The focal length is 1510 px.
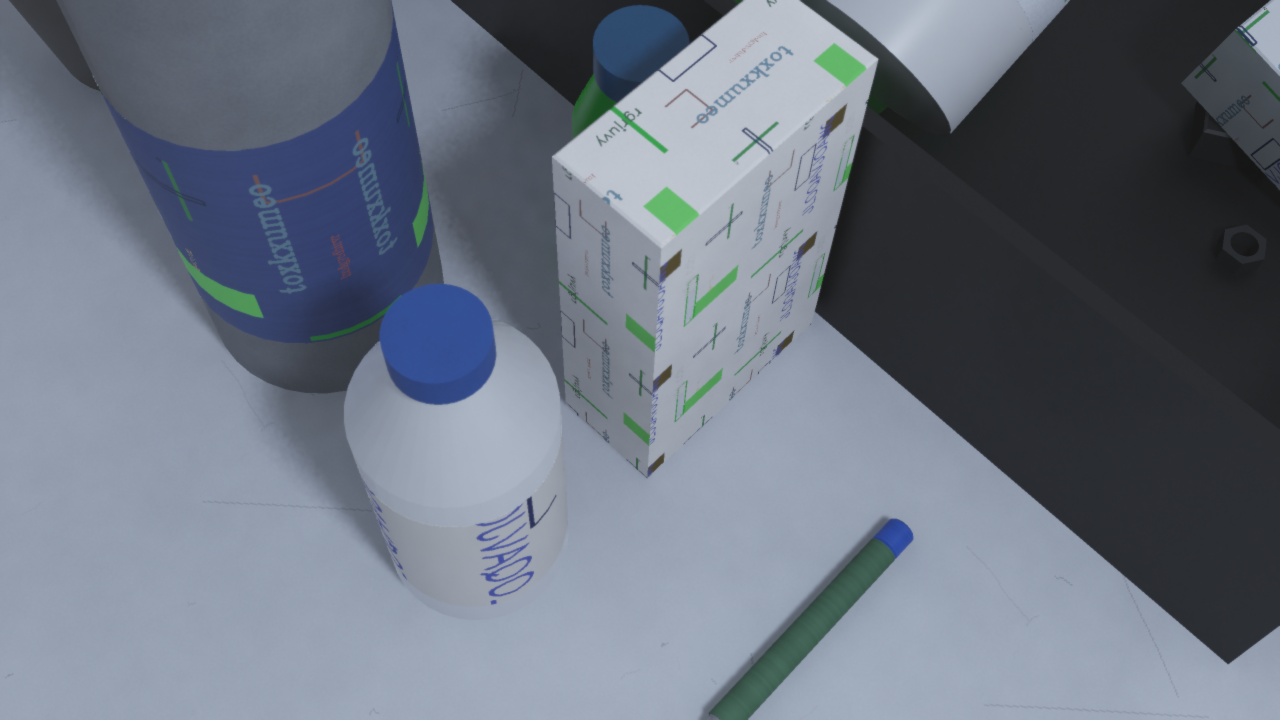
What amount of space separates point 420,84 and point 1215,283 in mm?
326

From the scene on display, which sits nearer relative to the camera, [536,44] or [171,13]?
[171,13]

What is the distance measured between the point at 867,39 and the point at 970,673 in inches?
8.48

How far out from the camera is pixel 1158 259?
1.928ft

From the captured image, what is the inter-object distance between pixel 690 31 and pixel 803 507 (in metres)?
0.172

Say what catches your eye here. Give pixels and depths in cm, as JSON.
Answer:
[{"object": "bottle", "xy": [461, 454], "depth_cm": 41.7}]

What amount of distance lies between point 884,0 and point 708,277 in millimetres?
107

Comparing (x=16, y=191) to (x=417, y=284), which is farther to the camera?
(x=16, y=191)

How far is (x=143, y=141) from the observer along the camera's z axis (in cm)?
42.9

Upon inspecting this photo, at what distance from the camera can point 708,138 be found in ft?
1.370

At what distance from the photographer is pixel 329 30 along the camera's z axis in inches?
15.68

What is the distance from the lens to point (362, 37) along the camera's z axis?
1.360 feet

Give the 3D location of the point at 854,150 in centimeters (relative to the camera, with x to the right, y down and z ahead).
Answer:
(6.7, -6.5, 47.2)

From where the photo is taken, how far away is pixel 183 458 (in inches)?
21.45

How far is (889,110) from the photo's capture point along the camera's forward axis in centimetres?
61.8

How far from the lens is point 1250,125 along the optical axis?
573mm

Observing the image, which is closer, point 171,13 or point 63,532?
point 171,13

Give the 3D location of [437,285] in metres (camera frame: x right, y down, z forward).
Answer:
(-0.054, -0.020, 0.406)
